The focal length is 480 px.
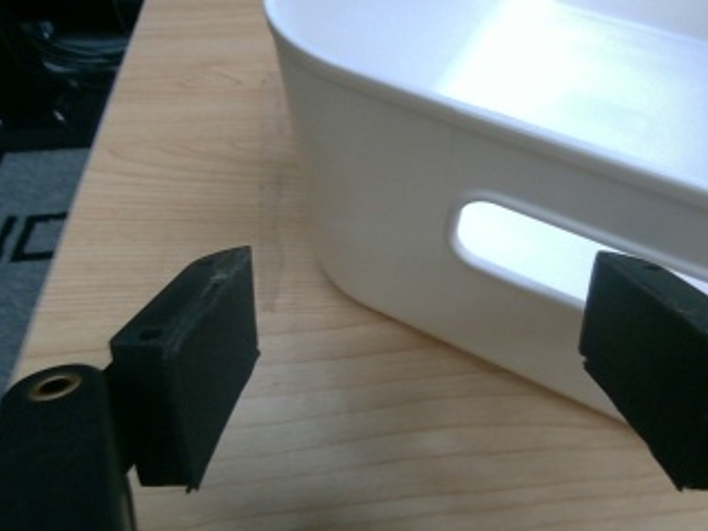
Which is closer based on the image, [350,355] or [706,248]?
[706,248]

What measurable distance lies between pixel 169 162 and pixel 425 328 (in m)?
0.14

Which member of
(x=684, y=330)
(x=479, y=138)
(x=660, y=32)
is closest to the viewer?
(x=684, y=330)

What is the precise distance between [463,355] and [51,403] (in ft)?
0.41

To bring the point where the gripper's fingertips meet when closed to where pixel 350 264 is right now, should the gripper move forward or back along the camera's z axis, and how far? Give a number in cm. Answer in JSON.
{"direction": "forward", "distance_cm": 4.0}

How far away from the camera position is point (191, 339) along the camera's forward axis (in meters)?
0.07

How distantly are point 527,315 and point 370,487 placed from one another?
0.218 feet

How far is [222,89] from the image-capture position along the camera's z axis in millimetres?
252

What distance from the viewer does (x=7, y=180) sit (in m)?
1.13

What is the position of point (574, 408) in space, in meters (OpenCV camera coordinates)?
(0.070, 0.046, 0.150)

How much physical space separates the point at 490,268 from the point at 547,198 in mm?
29

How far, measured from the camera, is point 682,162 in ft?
0.70

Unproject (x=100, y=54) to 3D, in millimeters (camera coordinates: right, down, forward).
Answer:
(-636, -532, 1233)

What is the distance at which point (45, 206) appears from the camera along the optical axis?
3.555 ft

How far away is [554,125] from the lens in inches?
9.12

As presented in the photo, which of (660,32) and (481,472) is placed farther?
(660,32)

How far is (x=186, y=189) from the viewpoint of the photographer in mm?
208

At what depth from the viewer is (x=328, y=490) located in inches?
5.42

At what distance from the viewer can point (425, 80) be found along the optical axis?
9.60 inches

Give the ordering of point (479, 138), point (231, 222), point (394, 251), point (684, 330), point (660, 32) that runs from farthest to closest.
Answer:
point (660, 32), point (231, 222), point (394, 251), point (479, 138), point (684, 330)

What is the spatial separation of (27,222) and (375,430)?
116.3 centimetres

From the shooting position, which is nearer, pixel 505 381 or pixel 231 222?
pixel 505 381

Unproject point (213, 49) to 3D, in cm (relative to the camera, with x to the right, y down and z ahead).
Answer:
(-7.9, -12.2, 27.5)

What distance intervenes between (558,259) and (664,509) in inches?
3.44

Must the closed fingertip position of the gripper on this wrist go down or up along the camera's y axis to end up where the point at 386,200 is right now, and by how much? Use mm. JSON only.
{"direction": "up", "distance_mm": 24}

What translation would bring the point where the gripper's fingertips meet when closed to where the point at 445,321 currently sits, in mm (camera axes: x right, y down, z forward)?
(14, 10, 38)

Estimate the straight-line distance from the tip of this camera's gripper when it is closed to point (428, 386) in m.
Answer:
0.05
